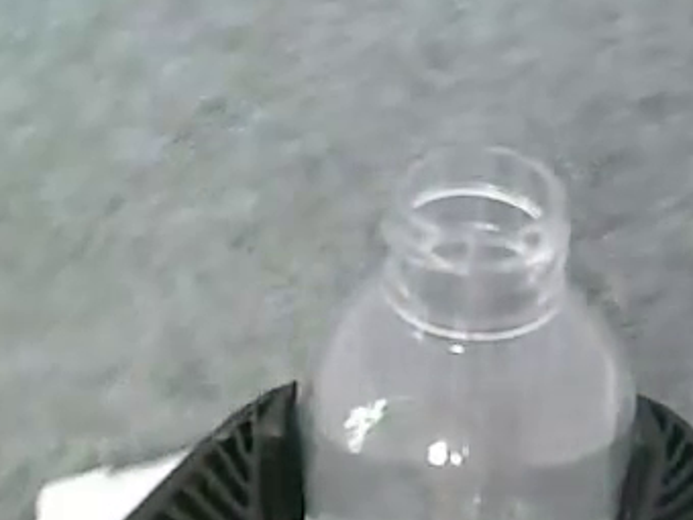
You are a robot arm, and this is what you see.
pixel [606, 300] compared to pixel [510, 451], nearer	pixel [510, 451]
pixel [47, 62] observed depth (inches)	13.3
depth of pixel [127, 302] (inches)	12.0
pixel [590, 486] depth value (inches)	4.7
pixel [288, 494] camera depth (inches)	5.0
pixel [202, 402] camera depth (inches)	11.4
